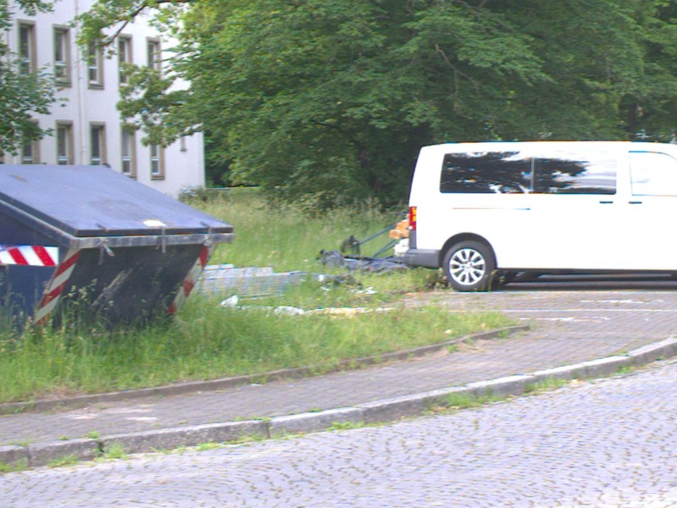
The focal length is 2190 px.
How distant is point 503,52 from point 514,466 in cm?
3174

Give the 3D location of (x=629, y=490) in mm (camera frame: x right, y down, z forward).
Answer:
(1364, 1102, 10308)

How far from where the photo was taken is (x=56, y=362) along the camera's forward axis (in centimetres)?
1567

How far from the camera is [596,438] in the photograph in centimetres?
1261

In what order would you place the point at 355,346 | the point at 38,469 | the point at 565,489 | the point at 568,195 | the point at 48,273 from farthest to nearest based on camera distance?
1. the point at 568,195
2. the point at 355,346
3. the point at 48,273
4. the point at 38,469
5. the point at 565,489

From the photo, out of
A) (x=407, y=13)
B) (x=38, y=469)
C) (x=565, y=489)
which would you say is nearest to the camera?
(x=565, y=489)

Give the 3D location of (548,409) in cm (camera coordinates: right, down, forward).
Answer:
(144, 105, 1500)

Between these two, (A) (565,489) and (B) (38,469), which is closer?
(A) (565,489)

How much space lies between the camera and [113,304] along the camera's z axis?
54.4ft

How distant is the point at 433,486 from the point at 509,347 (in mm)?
8574

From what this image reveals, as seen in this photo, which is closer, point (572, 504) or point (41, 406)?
point (572, 504)

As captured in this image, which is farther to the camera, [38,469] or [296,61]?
[296,61]

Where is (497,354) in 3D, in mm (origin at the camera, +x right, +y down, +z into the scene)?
(1348, 847, 18652)

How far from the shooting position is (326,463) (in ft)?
39.6

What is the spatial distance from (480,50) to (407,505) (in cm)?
3348

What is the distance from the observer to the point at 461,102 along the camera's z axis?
46796mm

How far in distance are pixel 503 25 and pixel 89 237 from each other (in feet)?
100.0

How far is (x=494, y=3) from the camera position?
47781mm

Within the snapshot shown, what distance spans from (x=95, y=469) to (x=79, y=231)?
3.57 meters

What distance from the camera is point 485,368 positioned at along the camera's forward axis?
1750 centimetres

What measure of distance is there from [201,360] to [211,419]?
1.99 metres

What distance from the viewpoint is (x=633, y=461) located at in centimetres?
1151

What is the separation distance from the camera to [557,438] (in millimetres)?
12644
